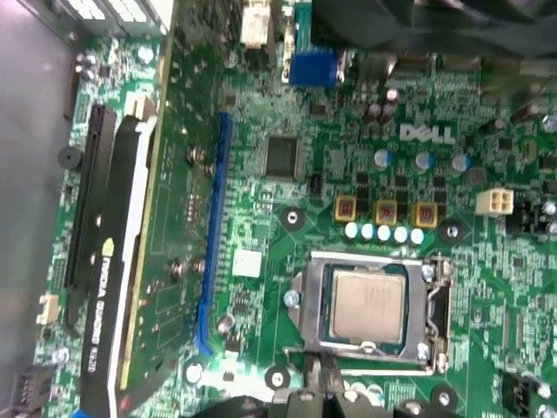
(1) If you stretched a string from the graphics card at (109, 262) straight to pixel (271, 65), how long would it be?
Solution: 4.8 inches.
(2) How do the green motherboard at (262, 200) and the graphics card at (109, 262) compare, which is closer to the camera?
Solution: The graphics card.
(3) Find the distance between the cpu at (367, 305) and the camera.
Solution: 6.1 inches.
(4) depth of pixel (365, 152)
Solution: 6.6 inches.
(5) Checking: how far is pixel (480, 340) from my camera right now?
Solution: 6.1 inches.
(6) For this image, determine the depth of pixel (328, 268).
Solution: 6.3 inches.
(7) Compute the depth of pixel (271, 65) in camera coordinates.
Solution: 6.7 inches.
